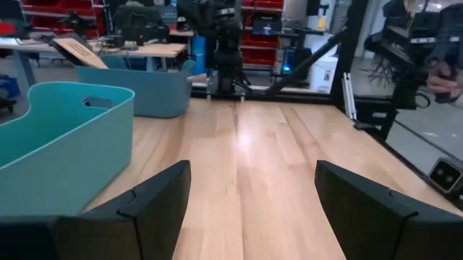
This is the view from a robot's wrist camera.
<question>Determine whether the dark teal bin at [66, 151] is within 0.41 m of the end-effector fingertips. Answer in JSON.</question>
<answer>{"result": true}</answer>
